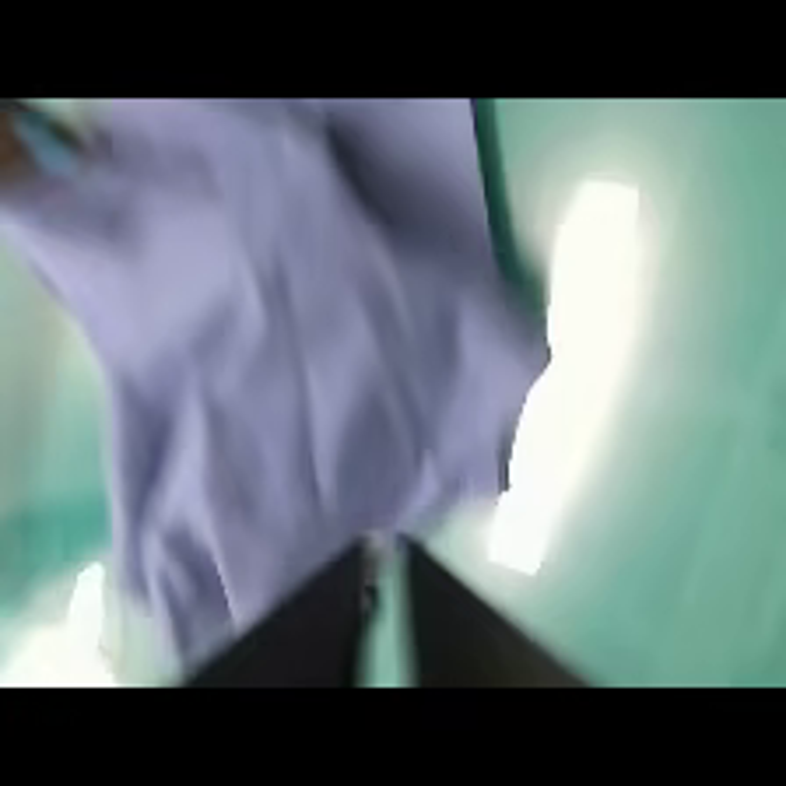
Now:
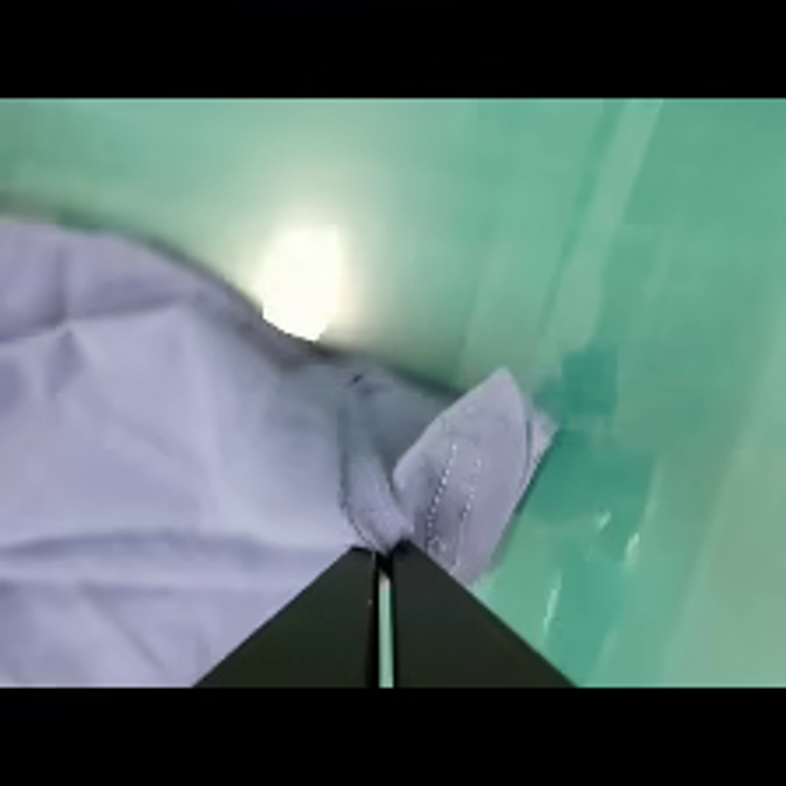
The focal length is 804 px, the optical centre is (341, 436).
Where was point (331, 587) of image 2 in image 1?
on the gripper
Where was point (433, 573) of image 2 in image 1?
on the gripper
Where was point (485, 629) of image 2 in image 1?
on the gripper
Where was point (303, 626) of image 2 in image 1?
on the gripper
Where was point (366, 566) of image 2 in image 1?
on the gripper
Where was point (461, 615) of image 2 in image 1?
on the gripper
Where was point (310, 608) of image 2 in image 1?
on the gripper
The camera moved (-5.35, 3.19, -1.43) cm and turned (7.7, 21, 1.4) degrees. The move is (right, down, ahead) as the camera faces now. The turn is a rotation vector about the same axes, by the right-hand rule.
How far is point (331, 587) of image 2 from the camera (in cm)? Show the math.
Same point in image 1: it moves with the camera, so can't triangulate
Depth by eye ~ 13.7 cm
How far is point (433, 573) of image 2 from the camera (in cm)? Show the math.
Same point in image 1: it moves with the camera, so can't triangulate
Depth by eye ~ 14.6 cm
